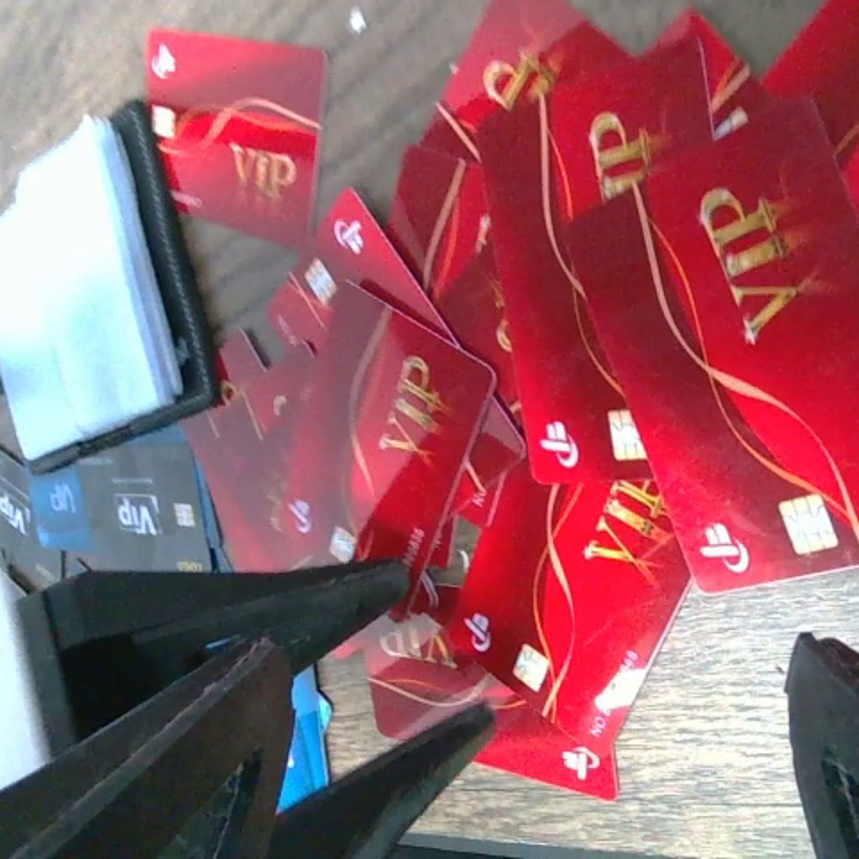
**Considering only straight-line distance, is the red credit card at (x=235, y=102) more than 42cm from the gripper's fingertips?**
no

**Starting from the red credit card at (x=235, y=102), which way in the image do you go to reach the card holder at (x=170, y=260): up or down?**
down

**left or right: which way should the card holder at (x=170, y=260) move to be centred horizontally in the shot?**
right

